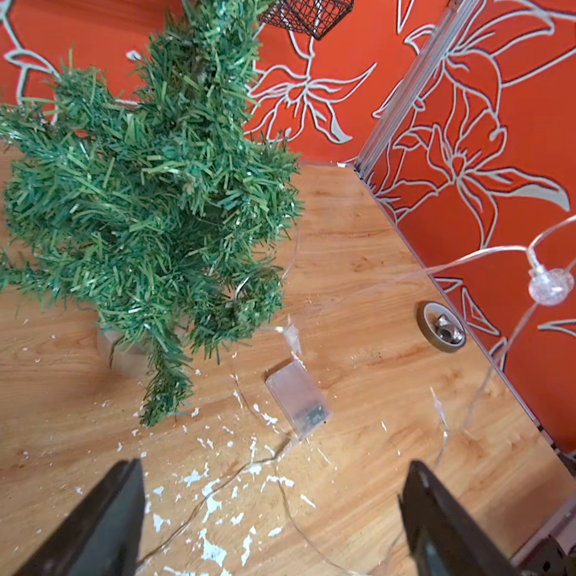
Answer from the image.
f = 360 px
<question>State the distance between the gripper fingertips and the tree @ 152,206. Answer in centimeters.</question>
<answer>17.3 centimeters</answer>
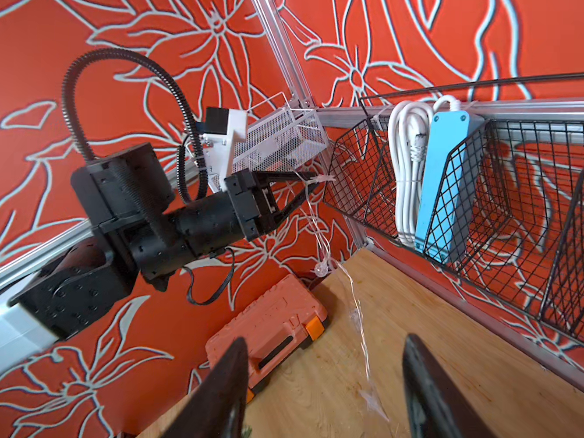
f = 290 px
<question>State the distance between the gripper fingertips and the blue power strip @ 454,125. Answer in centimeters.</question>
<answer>29.3 centimeters</answer>
